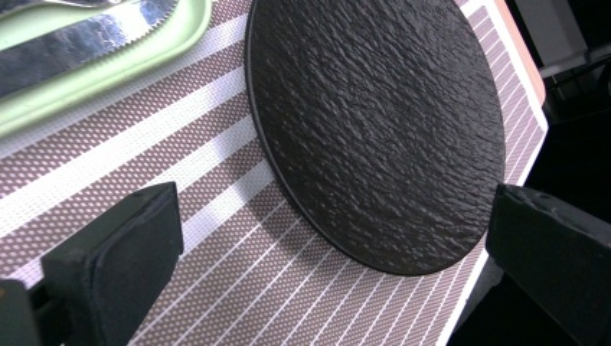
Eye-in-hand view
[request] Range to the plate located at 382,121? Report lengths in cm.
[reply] 19.6 centimetres, roughly.
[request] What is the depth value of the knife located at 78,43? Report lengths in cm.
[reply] Roughly 11.9 centimetres from the viewpoint.
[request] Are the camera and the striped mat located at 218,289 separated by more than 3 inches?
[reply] yes
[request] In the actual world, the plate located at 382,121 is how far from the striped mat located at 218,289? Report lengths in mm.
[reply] It's about 134 millimetres.
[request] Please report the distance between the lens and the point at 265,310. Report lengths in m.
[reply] It's 0.146 metres away.
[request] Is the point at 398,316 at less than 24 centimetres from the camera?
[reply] yes
